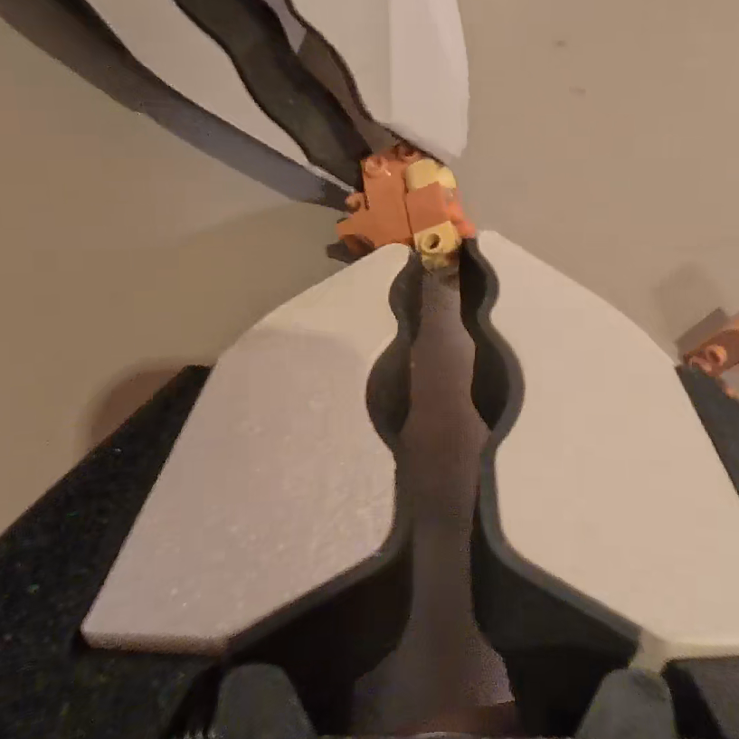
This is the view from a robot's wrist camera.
### Find the distance between point x=470, y=44 and the camera.
Options: 57 millimetres | 103 millimetres | 188 millimetres | 343 millimetres
188 millimetres

### i need the depth for point x=265, y=437
Options: 87 millimetres | 41 millimetres
87 millimetres

### Determine the distance from point x=305, y=44 to point x=470, y=44.
Options: 44 millimetres | 67 millimetres | 30 millimetres | 20 millimetres
44 millimetres

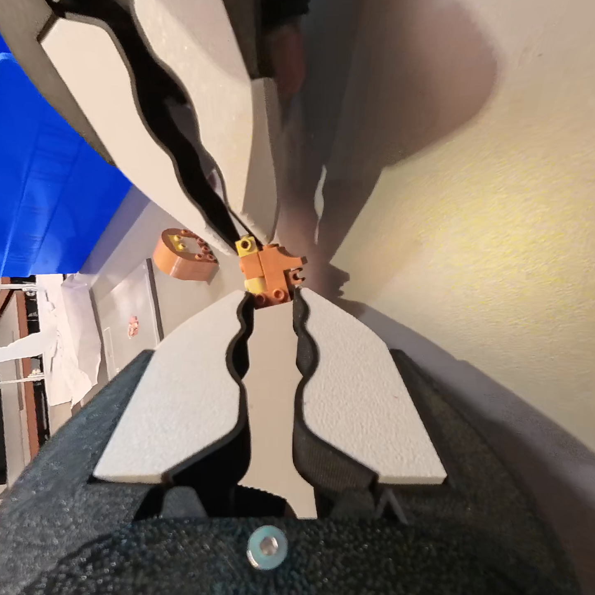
### Find the distance between point x=538, y=291 and the camera.
Options: 187 millimetres | 109 millimetres
109 millimetres

### i need the depth for point x=241, y=362
Options: 202 millimetres | 101 millimetres
101 millimetres

### Determine the distance from point x=217, y=466 to point x=538, y=291.
Options: 107 millimetres | 49 millimetres
107 millimetres

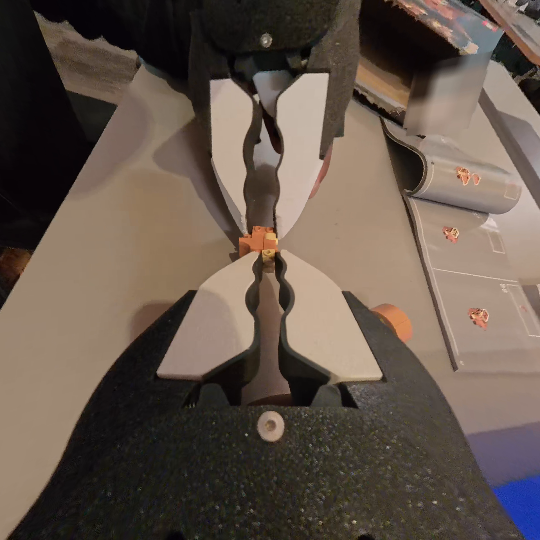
### Find the distance between point x=519, y=506 and the camera.
Options: 155 millimetres | 238 millimetres | 102 millimetres | 66 millimetres
155 millimetres

### i need the depth for point x=132, y=95
Options: 125 millimetres | 68 millimetres | 229 millimetres | 37 millimetres
229 millimetres

### Determine the distance from point x=519, y=506 to point x=132, y=95.
Options: 273 millimetres | 791 millimetres | 465 millimetres
465 millimetres

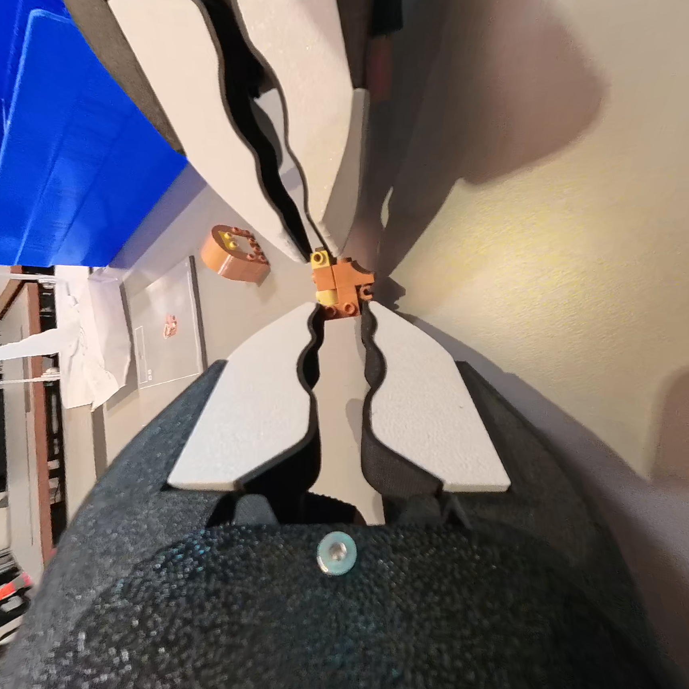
### Find the distance between point x=536, y=468 and the camera.
Options: 67 millimetres | 37 millimetres | 11 millimetres | 20 millimetres
67 millimetres

### i need the depth for point x=592, y=374
Options: 172 millimetres | 107 millimetres
107 millimetres

### Determine the distance from point x=240, y=438 to point x=169, y=79.
Options: 740 millimetres | 111 millimetres | 394 millimetres | 209 millimetres
111 millimetres

